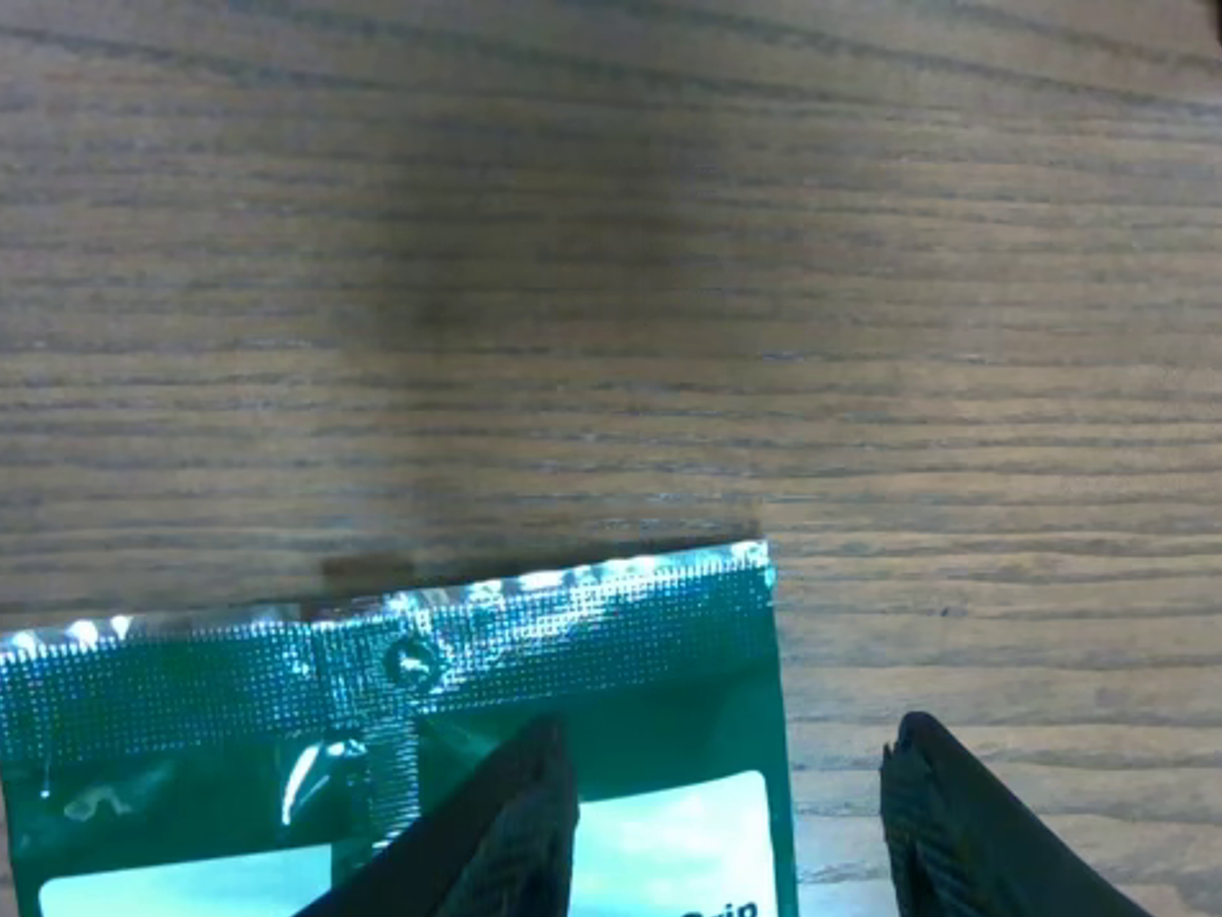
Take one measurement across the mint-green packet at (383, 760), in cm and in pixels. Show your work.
True span ≈ 13.9 cm
Edge pixels: (5, 787), (783, 732)
Span in the image = sqrt((783 - 5)^2 + (787 - 732)^2) = 780 px
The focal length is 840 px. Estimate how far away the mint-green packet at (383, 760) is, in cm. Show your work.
Depth = focal length * true span / span in the image = 840 * 13.9 / 780 = 15.0 cm
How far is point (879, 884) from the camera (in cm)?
18.1
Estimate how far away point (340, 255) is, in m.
0.16
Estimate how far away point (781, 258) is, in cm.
17.4
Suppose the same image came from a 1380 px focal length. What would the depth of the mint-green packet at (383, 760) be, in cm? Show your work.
Depth = focal length * true span / span in the image = 1380 * 13.9 / 780 = 24.6 cm
